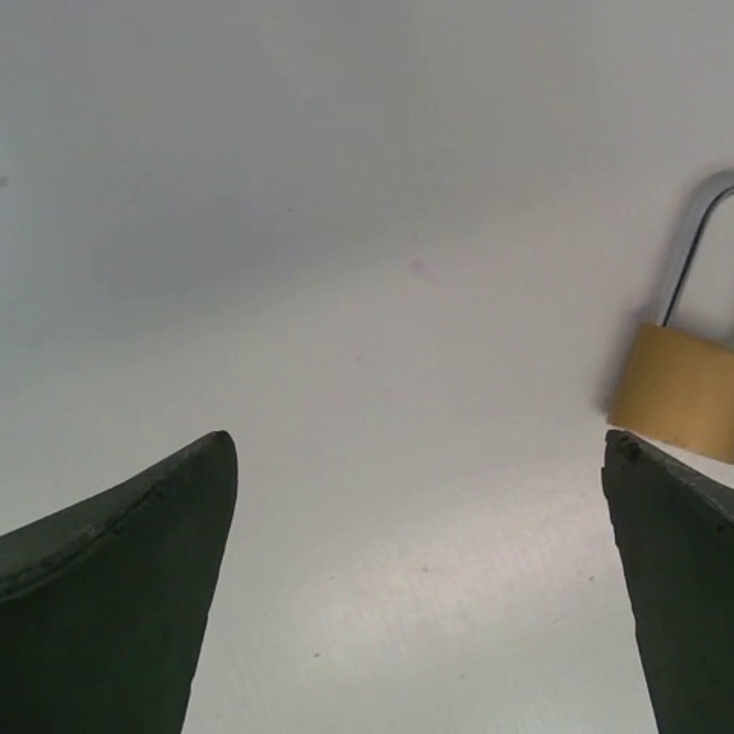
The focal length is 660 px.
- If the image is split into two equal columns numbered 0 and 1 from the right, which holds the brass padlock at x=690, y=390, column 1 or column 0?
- column 0
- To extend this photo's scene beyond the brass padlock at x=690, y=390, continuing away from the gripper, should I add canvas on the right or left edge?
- right
